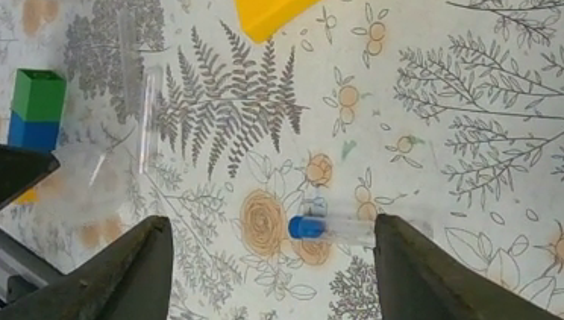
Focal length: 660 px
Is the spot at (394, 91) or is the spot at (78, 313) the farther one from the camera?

the spot at (394, 91)

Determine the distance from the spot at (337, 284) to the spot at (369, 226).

about 3.9 centimetres

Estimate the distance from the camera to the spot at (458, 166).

about 29.6 centimetres

